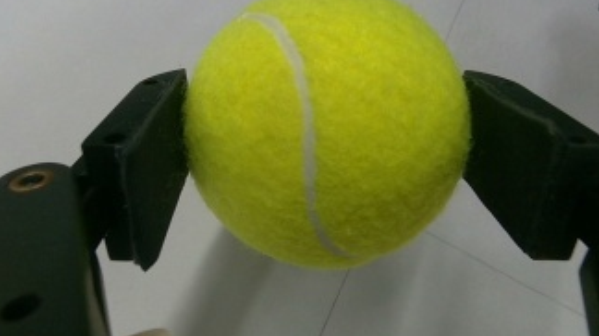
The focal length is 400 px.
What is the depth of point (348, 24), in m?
0.08
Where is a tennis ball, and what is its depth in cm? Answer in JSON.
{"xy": [326, 109], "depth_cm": 7.5}
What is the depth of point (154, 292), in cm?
13.1
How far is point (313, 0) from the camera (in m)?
0.08
